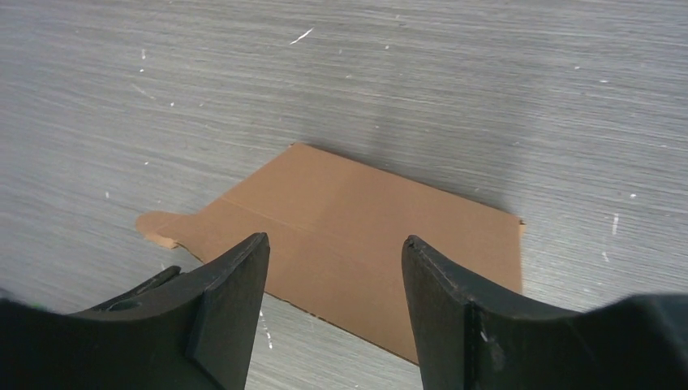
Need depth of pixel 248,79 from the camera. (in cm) 35.0 centimeters
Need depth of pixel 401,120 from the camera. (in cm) 31.3 centimeters
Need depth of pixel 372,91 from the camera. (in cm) 31.8 centimeters
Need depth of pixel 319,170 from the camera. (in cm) 29.8 centimeters
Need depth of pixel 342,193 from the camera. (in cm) 27.2 centimeters
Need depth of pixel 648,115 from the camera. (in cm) 26.3 centimeters
